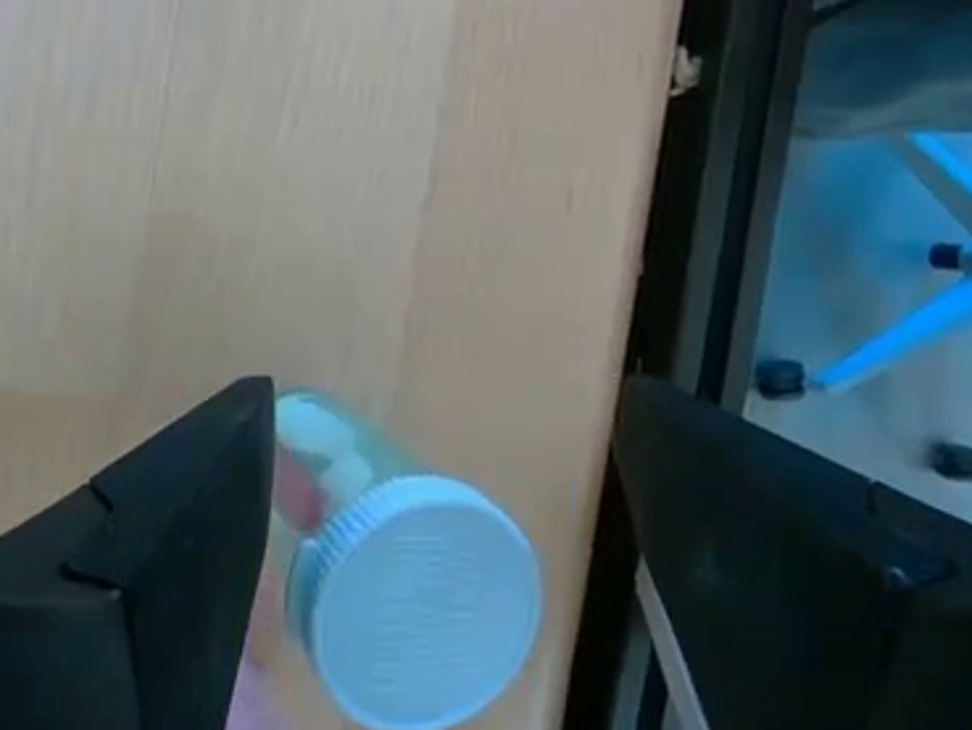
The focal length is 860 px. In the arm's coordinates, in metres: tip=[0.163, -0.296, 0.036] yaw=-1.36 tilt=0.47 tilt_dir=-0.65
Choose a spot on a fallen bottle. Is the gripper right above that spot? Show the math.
Fallen bottle: pixel (404, 562)
Where the gripper would land: (332, 369)
Gap right in the picture ≈ -0.013 m (measured parallel to the ground, though from here the point appears right of the landing spot)
Gap up in the picture ≈ -0.010 m
Picture right, in the arm's axes = (cos(yaw), sin(yaw)) = (cos(-1.36), sin(-1.36)) = (0.209, -0.978)
Picture up, in the arm's axes = (-sin(yaw), cos(yaw)) = (0.978, 0.209)
Move = gap right × picture right + gap up × picture up = -0.013 × (0.209, -0.978) + (-0.010) × (0.978, 0.209) = (-0.012, 0.011) m
New position = tip + move = (0.163, -0.296) + (-0.012, 0.011) = (0.151, -0.285) m
Distance to move = √((-0.012)² + 0.011²) = 0.016 m
Lined up (within 0.02 m)? 0.016 < 0.02, so yes
